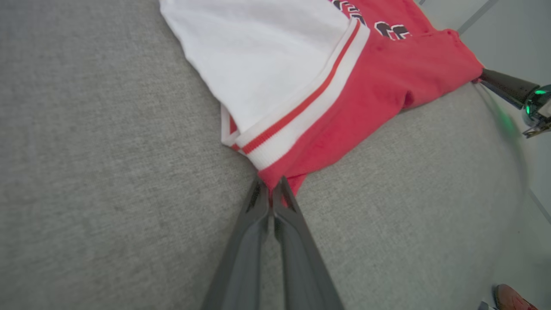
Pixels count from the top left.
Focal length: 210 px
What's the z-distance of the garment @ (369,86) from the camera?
About 15.4 centimetres
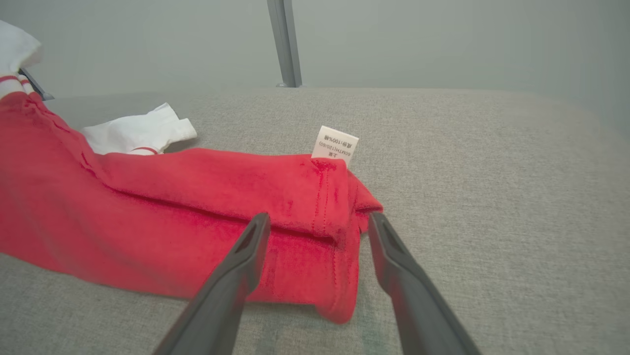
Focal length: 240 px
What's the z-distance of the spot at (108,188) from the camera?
About 16.0 centimetres
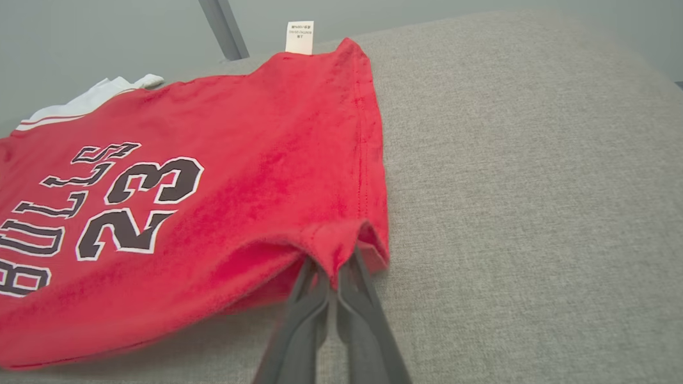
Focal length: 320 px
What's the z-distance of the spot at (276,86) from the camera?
About 28.5 centimetres
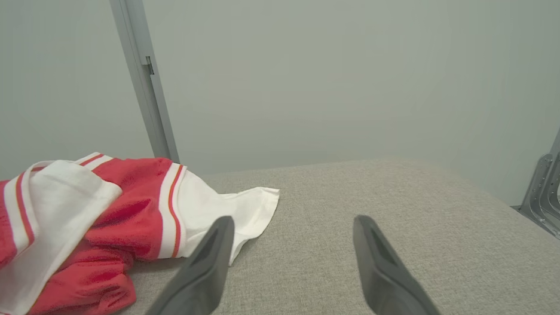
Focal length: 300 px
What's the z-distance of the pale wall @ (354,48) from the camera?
About 63.6 centimetres
